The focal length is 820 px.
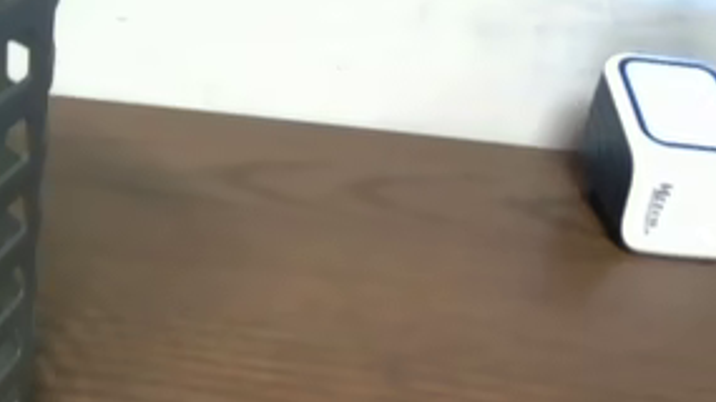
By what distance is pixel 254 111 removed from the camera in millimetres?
614

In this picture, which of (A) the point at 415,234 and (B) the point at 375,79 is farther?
(B) the point at 375,79

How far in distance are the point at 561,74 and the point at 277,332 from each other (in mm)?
331

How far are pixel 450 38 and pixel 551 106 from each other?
9.4cm

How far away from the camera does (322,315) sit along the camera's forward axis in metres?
0.401

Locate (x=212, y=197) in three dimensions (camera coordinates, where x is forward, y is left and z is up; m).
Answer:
(0.489, 0.088, 0.002)

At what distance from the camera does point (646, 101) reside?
520 mm

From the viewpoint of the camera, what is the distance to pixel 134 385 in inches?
13.18

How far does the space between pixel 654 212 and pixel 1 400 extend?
0.382 meters

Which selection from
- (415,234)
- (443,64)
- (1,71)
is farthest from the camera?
(443,64)

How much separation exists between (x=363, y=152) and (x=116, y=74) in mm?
189

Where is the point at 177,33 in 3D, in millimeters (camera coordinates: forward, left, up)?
(583, 129, 118)

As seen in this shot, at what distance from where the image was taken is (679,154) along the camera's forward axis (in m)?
0.481

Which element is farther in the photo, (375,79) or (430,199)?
(375,79)

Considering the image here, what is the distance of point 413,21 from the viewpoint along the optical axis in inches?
23.13

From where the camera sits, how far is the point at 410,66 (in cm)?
60.4

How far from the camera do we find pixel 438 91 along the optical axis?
0.613m

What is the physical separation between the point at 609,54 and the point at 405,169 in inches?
6.79

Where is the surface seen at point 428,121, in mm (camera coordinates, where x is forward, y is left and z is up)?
(625, -51, 58)

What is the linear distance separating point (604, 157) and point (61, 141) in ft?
1.159

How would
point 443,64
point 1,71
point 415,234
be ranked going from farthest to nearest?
1. point 443,64
2. point 415,234
3. point 1,71

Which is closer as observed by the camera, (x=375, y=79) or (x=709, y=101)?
(x=709, y=101)

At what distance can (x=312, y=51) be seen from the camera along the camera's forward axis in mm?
595
